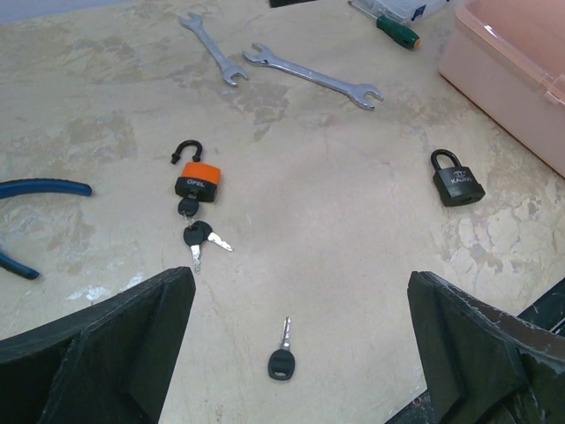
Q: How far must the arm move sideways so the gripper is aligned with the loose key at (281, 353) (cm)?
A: 3.1 centimetres left
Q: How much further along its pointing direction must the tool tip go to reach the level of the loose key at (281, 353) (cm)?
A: 6.9 centimetres
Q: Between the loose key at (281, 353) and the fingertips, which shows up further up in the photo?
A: the fingertips
